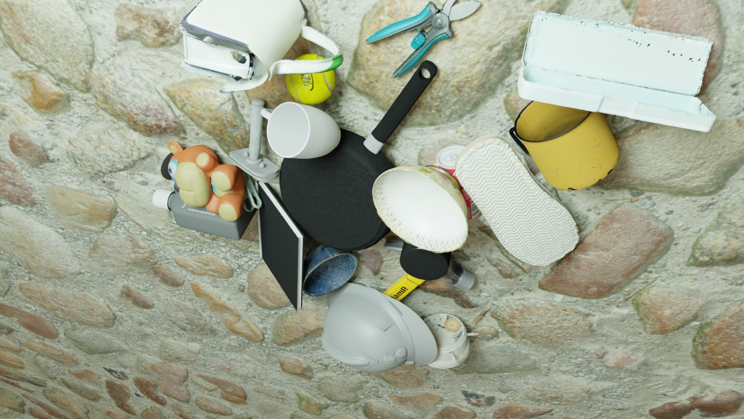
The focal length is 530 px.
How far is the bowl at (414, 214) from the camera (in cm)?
73.1
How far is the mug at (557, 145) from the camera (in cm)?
67.1
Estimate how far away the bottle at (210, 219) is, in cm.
94.0
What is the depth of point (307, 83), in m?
0.677
